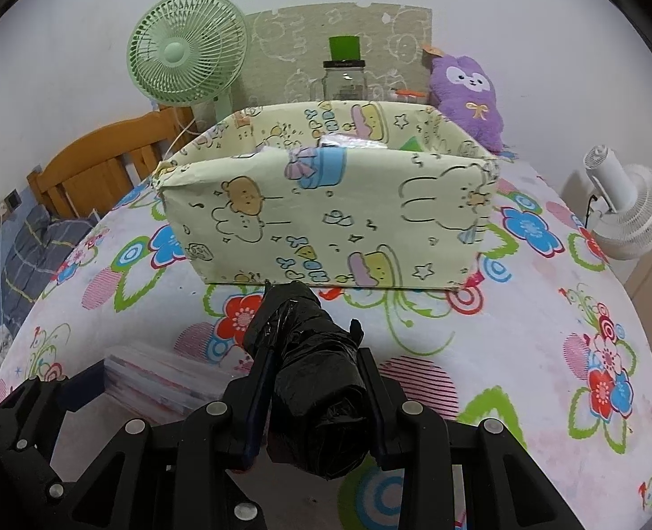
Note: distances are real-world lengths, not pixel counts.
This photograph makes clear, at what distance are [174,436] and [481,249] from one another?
0.802ft

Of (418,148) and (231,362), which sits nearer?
(231,362)

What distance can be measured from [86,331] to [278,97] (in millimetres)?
580

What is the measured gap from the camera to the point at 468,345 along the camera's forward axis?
0.149 m

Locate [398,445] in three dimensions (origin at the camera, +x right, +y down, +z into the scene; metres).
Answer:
(0.020, 0.049, 0.061)

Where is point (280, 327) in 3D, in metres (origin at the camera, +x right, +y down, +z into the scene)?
(-0.020, 0.028, 0.120)

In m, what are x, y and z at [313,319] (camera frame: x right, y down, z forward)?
(-0.006, 0.024, 0.122)

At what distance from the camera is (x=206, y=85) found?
0.343 metres

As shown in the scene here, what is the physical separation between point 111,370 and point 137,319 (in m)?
0.068

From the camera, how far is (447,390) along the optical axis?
0.130 meters

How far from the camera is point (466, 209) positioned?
131 millimetres

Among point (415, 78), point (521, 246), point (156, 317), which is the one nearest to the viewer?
point (156, 317)

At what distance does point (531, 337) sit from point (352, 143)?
0.187 metres

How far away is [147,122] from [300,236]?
685 mm

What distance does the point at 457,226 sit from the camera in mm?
139

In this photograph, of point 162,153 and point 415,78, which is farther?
point 162,153

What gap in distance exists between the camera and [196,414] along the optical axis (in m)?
0.067

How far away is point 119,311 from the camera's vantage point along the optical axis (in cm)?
18.7

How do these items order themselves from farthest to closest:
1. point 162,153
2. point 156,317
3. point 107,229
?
1. point 162,153
2. point 107,229
3. point 156,317

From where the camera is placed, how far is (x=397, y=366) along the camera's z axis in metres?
0.144

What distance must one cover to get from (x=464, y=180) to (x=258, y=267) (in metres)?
0.132

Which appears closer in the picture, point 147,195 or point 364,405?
point 364,405

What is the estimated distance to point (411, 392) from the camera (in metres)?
0.132
